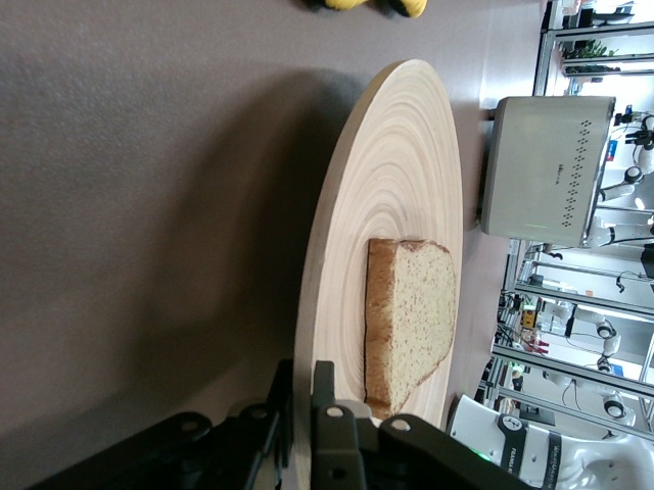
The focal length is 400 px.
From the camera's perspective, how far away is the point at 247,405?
0.407 feet

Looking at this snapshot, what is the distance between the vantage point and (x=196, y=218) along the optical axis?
6.29 inches

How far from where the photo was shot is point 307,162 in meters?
0.217

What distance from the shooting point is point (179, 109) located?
14.5 cm

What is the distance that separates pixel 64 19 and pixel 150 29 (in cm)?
2.7

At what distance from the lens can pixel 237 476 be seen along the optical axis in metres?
0.086

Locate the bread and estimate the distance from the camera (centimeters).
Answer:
(413, 317), 27.2 centimeters

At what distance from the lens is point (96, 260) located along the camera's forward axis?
12.7 centimetres

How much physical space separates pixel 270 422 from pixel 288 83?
15.4cm

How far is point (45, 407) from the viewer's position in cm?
12.1

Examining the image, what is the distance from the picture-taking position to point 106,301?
13.3 centimetres

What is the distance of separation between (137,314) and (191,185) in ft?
0.173

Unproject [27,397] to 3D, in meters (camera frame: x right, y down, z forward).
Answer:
(-0.090, 0.044, 0.116)

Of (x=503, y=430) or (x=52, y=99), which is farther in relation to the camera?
(x=503, y=430)

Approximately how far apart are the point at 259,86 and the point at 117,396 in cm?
13.9

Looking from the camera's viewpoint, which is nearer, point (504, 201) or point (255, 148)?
point (255, 148)

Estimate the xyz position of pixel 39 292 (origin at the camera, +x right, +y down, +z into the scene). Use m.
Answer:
(-0.085, 0.013, 0.114)

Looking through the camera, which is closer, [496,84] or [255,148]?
[255,148]
